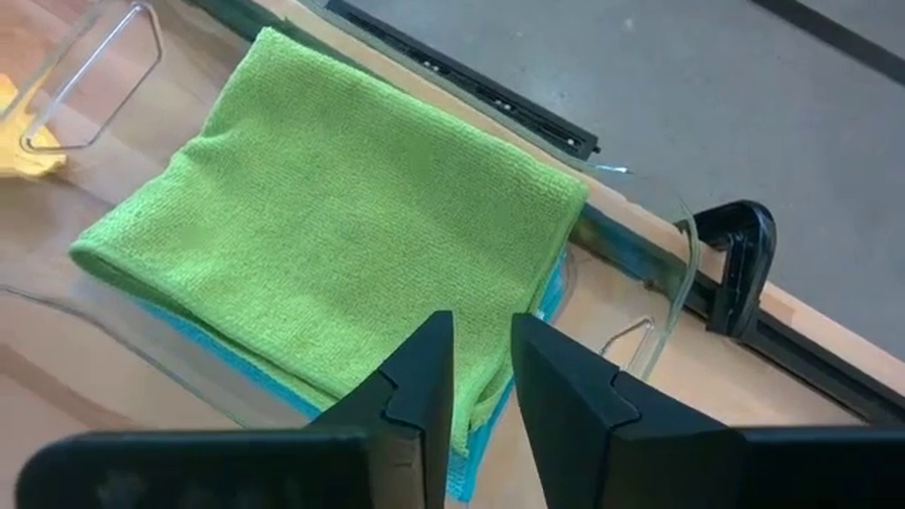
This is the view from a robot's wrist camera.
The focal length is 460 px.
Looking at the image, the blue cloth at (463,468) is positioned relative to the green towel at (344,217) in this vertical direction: down.
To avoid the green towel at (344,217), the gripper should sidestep right.
